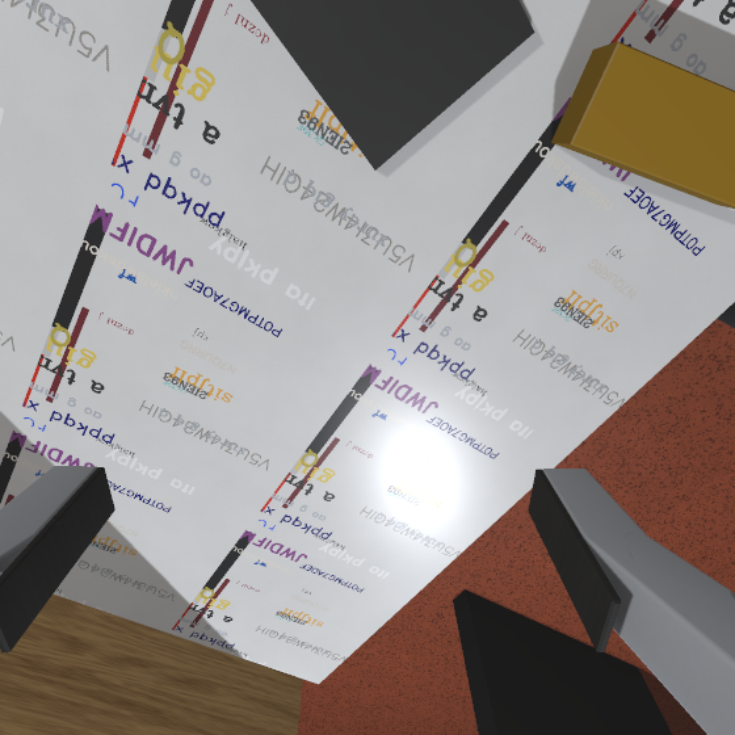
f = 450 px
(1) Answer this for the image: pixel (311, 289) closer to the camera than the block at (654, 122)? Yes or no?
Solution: No
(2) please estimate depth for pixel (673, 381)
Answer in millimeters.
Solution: I'd estimate 1081mm.
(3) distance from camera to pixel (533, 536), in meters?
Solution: Roughly 1.321m from the viewpoint.
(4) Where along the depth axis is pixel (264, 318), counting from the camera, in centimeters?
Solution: Estimated at 25.4cm.
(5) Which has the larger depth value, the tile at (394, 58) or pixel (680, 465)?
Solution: Pixel (680, 465), it's more distant.
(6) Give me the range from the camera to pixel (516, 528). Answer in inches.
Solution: Roughly 51.4in from the viewpoint.
